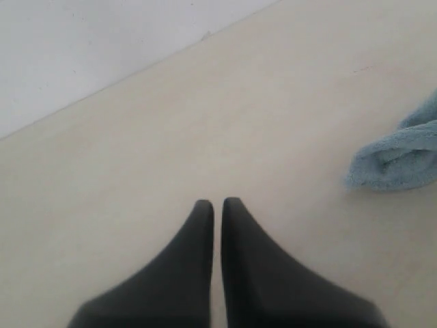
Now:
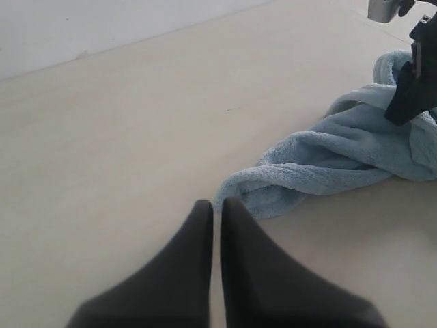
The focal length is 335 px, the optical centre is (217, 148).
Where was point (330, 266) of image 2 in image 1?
out of view
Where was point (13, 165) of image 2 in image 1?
[165, 139]
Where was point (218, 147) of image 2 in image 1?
[347, 112]
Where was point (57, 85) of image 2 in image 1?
[189, 67]
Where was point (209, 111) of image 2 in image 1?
[334, 75]
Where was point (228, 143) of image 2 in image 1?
[358, 107]
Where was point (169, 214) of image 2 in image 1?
[302, 179]
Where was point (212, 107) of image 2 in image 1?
[337, 70]
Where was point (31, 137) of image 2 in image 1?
[175, 115]
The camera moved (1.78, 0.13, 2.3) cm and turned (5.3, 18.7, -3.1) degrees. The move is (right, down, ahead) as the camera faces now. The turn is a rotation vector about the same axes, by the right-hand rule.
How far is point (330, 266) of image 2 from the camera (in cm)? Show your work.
Match in image 1: out of view, so can't triangulate
Estimated depth ~ 31.8 cm
